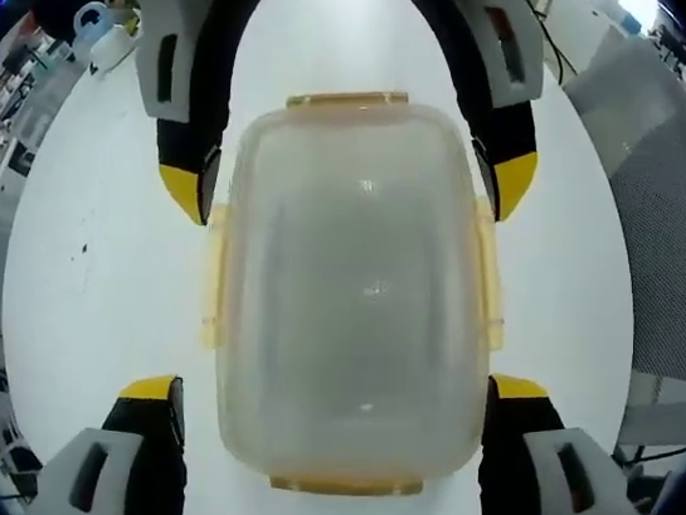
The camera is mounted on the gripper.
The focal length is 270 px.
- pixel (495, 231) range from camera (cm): 16.5
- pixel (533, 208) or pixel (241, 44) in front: pixel (533, 208)
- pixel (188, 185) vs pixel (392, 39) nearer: pixel (188, 185)
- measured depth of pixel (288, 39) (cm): 24.0
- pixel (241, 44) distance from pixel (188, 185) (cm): 29.4
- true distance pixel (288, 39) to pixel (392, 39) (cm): 12.4
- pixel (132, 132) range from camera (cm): 23.3
